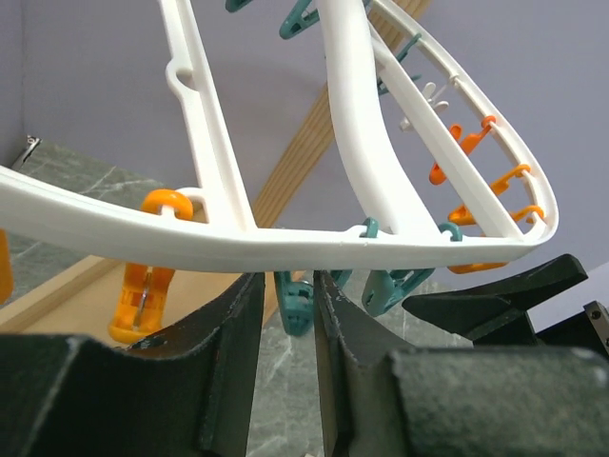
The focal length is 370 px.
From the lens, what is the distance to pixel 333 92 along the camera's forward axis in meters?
0.177

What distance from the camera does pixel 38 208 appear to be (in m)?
0.076

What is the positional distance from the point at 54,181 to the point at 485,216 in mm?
625

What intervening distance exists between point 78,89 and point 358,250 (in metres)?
0.613

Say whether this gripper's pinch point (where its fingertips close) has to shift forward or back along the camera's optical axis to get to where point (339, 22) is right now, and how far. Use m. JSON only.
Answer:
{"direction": "forward", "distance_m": 0.033}

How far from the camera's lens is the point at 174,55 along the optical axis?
0.137 m

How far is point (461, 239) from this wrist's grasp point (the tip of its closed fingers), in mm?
75

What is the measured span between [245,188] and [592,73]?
1.875 feet

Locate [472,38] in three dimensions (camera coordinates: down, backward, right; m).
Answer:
(-0.262, -0.503, 0.231)

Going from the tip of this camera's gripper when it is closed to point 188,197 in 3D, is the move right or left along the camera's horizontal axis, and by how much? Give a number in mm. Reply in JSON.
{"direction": "left", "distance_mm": 26}

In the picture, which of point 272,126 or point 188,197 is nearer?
point 188,197

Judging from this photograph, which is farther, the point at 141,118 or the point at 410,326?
the point at 410,326

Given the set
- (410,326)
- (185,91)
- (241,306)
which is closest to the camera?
(241,306)

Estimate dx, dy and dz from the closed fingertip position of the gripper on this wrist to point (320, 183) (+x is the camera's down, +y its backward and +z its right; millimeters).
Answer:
(-107, -551, 38)

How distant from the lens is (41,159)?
59.3cm

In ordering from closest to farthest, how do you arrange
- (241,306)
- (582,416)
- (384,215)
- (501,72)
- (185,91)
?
(582,416) < (241,306) < (185,91) < (384,215) < (501,72)

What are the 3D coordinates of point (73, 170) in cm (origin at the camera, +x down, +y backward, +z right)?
(-9.9, -60.9, -37.9)

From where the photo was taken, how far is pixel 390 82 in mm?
262

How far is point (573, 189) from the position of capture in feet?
2.303

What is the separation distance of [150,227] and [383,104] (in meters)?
0.554

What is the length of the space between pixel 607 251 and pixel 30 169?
3.791 feet

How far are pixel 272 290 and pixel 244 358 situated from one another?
53.6cm

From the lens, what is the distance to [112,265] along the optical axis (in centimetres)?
53.3

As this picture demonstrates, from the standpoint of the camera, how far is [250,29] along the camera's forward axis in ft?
1.637

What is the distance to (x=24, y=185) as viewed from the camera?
74 mm

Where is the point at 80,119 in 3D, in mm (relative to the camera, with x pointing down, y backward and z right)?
(-181, -600, -363)

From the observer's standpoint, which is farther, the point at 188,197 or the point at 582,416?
the point at 188,197
